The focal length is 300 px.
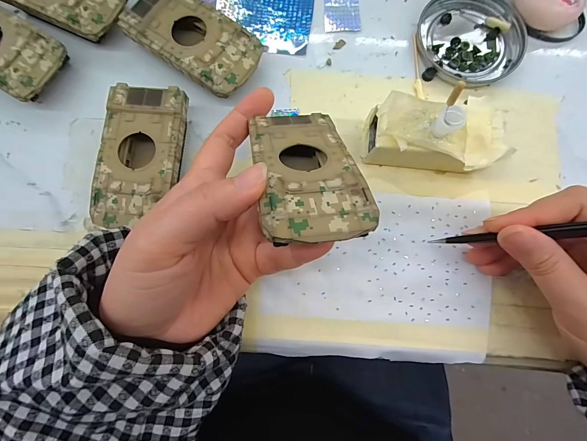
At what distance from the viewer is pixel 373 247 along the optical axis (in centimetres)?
20.8

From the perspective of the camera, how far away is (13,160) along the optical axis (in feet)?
0.714

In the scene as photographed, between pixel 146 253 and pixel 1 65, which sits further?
pixel 1 65

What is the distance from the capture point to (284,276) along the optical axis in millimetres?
205

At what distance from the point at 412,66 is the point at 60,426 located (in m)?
0.320

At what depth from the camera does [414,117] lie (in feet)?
0.614

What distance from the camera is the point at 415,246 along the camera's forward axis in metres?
0.208

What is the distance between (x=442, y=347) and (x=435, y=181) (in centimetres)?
11.2

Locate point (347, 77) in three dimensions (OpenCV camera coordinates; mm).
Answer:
(41, -110, 227)

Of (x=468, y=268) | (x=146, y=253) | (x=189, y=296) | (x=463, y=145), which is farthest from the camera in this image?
(x=468, y=268)

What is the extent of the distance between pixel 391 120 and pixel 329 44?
95 millimetres

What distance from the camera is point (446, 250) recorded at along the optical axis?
8.18 inches

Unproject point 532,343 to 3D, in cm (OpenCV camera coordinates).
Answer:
(15.6, 7.9, 20.0)

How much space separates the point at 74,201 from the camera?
21.5 centimetres

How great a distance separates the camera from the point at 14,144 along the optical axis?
221 mm

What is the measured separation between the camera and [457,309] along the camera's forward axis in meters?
0.202

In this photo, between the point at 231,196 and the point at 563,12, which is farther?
the point at 563,12

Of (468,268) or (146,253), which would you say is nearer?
(146,253)

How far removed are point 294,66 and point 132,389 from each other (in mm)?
227

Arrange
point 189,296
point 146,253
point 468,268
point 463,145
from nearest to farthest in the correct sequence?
point 146,253
point 189,296
point 463,145
point 468,268

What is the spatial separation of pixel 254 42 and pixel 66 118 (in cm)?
15.2

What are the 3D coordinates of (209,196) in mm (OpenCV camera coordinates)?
(-34, -10, 123)

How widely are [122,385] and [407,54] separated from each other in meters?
0.278
